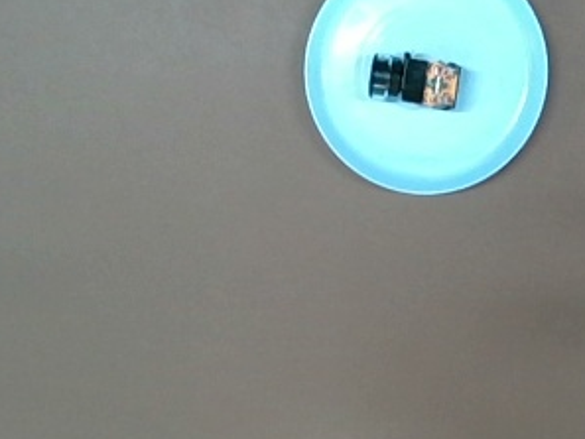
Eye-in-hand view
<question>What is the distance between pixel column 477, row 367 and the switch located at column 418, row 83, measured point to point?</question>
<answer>23.9 centimeters</answer>
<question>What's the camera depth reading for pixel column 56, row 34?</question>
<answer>Roughly 64.6 centimeters from the viewpoint.</answer>
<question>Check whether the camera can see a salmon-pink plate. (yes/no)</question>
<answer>No</answer>
